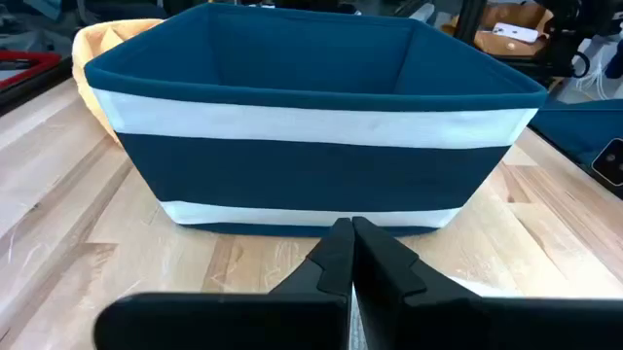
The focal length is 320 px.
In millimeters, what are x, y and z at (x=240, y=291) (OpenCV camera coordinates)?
(-52, 79, 221)

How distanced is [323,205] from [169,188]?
4.37 inches

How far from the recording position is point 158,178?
0.215 meters

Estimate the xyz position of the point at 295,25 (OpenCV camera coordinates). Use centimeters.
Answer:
(-2.4, -19.0, 38.9)

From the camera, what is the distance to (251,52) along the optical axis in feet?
1.330

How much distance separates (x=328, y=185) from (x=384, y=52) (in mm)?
265

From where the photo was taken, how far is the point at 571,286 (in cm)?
24.7

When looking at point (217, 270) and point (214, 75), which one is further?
point (214, 75)

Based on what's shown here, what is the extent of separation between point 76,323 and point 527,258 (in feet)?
1.110

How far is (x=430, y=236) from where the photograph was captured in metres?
0.277

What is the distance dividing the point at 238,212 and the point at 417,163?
13.5 centimetres

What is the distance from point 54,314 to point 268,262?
0.138 meters

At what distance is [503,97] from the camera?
171 millimetres

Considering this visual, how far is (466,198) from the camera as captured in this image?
9.01 inches

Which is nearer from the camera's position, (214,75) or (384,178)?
(384,178)

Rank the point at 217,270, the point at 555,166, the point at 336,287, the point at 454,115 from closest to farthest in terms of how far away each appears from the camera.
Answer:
the point at 336,287
the point at 454,115
the point at 217,270
the point at 555,166

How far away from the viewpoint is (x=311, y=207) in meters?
0.236

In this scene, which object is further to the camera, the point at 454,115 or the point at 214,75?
the point at 214,75

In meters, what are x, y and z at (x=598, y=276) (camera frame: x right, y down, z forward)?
(0.234, 0.081, 0.256)

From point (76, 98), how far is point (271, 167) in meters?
0.385

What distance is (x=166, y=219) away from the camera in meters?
0.266

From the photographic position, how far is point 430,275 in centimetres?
6.5

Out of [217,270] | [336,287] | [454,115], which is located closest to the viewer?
[336,287]
